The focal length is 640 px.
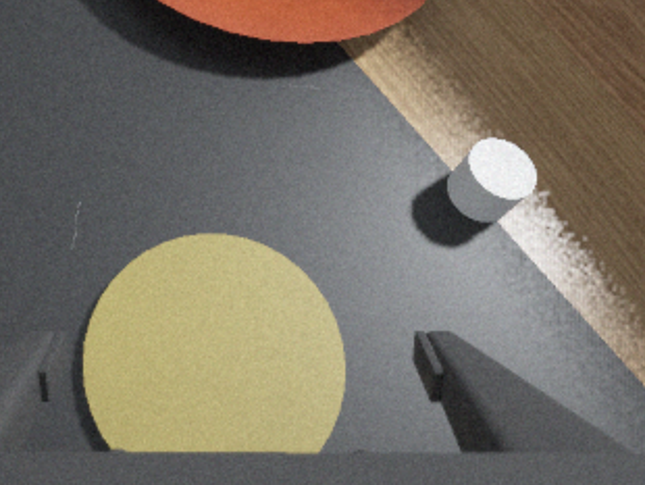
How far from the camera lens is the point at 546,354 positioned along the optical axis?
276mm

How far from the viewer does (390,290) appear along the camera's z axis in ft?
0.882

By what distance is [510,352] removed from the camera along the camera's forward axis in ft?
0.893

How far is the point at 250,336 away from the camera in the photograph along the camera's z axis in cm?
24.1

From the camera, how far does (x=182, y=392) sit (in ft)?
0.741

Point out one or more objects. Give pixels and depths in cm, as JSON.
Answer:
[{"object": "cap", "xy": [492, 180], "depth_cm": 27.8}, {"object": "coaster", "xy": [213, 352], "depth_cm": 23.4}]

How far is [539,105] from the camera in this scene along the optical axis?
337 mm

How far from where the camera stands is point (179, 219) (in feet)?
0.840
